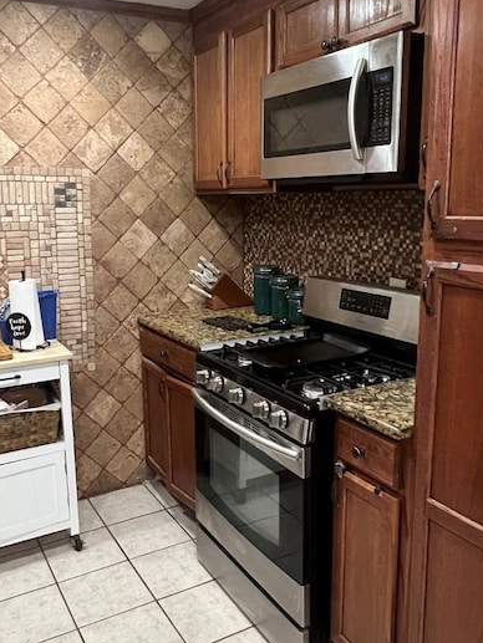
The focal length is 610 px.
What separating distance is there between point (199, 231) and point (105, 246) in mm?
518

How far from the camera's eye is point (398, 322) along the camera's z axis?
2237 millimetres

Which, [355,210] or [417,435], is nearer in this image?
[417,435]

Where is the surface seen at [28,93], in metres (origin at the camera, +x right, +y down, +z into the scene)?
(-0.96, -1.03, 2.66)

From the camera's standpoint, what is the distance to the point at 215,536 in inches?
95.9

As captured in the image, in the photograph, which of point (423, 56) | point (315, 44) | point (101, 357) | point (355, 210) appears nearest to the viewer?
point (423, 56)

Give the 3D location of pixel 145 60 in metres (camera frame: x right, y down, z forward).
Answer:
(-0.47, -1.27, 2.89)

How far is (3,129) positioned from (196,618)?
7.11 feet

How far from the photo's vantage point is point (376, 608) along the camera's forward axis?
1769mm

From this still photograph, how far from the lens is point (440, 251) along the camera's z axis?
4.76 feet

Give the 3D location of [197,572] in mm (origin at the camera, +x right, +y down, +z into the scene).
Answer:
(-184, 1035, 2553)

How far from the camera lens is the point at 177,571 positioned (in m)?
2.55

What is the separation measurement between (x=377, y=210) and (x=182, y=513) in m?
1.71

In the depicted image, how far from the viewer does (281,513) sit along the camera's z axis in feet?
6.47

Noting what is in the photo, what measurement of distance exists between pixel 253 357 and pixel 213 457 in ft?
1.52

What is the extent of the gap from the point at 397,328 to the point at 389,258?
1.10 ft

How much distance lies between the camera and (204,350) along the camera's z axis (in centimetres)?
241

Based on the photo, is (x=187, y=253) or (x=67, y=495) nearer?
(x=67, y=495)

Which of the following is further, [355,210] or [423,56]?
[355,210]

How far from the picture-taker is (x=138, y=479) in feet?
10.7

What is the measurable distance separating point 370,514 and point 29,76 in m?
2.29

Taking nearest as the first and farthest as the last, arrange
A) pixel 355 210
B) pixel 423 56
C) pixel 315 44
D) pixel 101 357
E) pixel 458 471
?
pixel 458 471
pixel 423 56
pixel 315 44
pixel 355 210
pixel 101 357

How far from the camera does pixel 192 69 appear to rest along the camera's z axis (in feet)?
9.79
